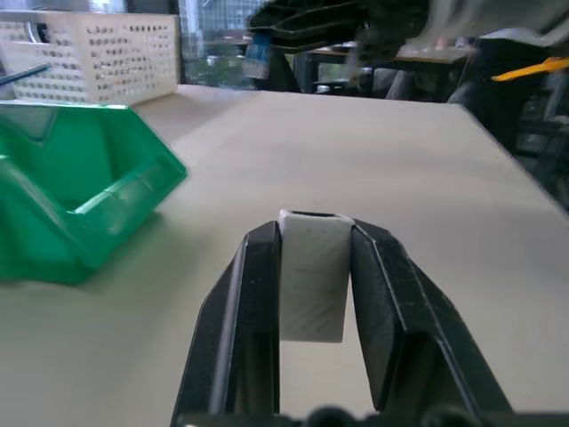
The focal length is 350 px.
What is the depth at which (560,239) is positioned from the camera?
24.4 centimetres

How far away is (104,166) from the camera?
0.782ft

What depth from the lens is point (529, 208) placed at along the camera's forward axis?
284 millimetres

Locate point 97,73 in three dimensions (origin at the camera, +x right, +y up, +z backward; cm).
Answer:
(-23.5, 17.8, -43.8)

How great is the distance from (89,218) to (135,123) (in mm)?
79

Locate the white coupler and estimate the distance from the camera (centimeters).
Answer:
(311, 275), 9.5 centimeters

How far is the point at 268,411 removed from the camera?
0.218ft

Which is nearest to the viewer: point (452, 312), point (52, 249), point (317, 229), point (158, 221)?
point (452, 312)

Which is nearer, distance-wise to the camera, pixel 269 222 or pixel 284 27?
pixel 269 222

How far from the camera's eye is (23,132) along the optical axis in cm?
23.3

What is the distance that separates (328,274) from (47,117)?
0.230 metres

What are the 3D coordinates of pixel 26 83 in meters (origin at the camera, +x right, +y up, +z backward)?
(-0.336, 0.171, -0.452)

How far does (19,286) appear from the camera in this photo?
186 mm

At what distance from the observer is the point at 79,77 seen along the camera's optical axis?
0.431 meters

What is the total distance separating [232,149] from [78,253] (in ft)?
0.786

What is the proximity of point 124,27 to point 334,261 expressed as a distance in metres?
0.518

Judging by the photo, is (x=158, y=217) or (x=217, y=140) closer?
(x=158, y=217)

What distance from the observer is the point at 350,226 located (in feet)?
0.304
